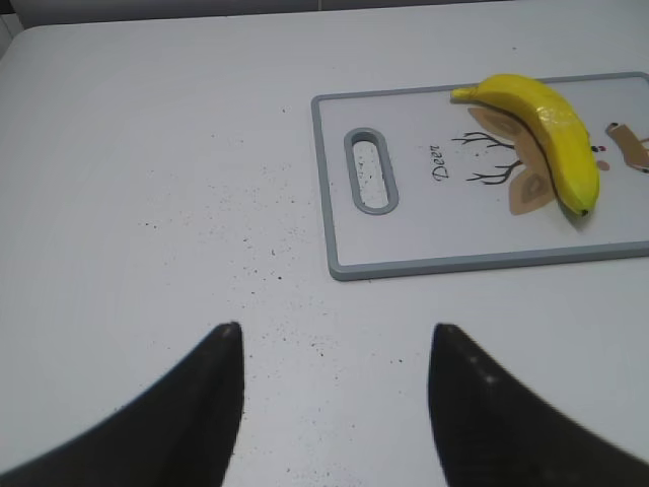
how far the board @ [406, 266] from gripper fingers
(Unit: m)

about 0.280m

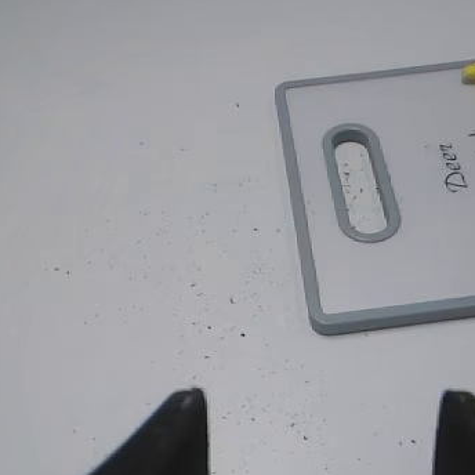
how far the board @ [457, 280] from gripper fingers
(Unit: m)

about 0.296m

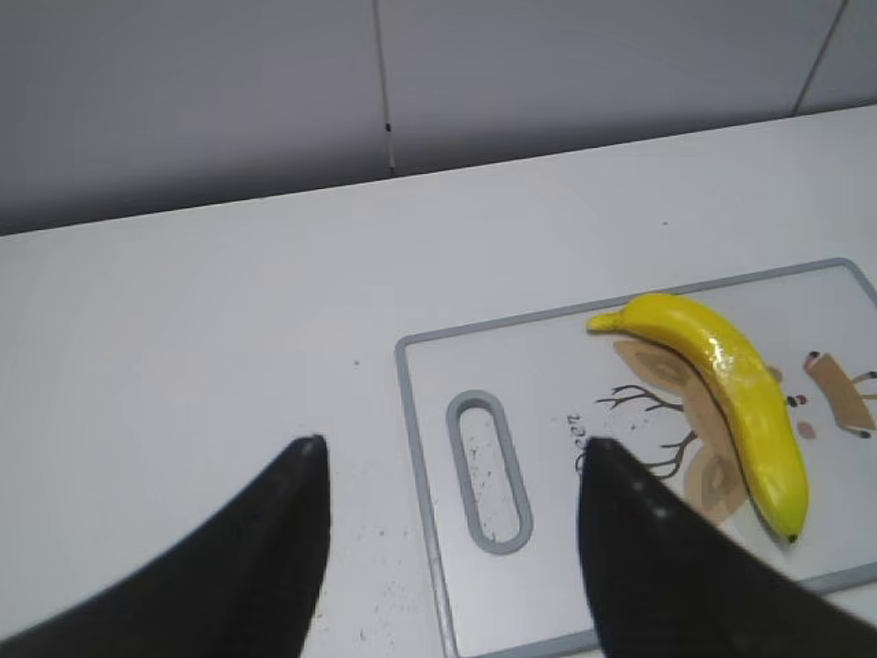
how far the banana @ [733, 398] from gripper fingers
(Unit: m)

about 0.359m

